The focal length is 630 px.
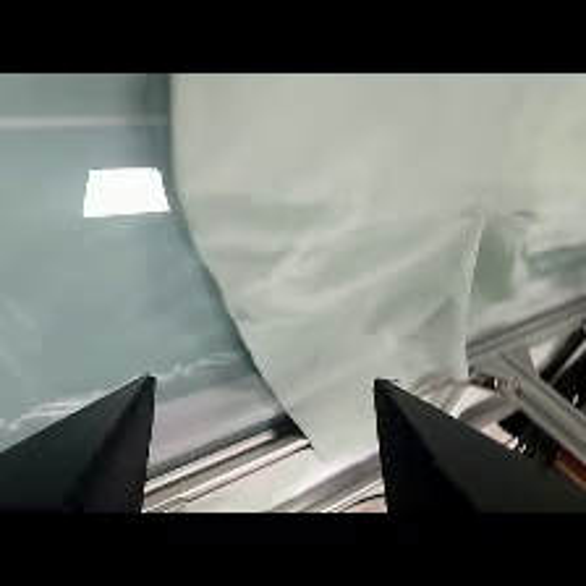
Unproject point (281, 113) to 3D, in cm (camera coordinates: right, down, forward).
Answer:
(0.3, -6.3, 20.8)

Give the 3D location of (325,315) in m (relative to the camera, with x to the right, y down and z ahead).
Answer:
(0.026, 0.006, 0.312)

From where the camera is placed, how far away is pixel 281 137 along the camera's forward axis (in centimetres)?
21.4

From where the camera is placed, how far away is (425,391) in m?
0.46

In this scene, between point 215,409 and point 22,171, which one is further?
point 215,409

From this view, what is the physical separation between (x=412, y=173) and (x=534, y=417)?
25.2 cm

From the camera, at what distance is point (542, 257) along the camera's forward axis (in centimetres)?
44.7

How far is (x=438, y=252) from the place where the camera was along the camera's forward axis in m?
0.34

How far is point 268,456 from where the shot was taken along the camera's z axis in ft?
1.26

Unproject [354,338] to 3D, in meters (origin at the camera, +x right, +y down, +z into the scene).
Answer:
(0.046, 0.020, 0.350)

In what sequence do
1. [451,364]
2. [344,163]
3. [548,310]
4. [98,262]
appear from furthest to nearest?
1. [548,310]
2. [451,364]
3. [344,163]
4. [98,262]

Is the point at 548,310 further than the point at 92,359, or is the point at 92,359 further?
the point at 548,310

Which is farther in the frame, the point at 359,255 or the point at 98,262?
the point at 359,255

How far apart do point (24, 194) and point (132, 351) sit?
0.09 m

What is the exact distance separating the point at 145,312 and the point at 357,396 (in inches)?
8.17

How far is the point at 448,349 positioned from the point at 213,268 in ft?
0.80

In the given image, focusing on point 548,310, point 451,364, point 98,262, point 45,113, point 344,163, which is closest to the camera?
point 45,113

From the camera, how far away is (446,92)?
255 millimetres

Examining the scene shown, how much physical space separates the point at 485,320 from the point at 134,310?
30.7cm

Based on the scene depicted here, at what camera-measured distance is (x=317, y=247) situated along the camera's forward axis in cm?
26.9

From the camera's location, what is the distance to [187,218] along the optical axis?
0.21 meters

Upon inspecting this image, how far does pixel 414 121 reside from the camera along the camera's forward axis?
10.04 inches

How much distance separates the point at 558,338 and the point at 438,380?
218 mm
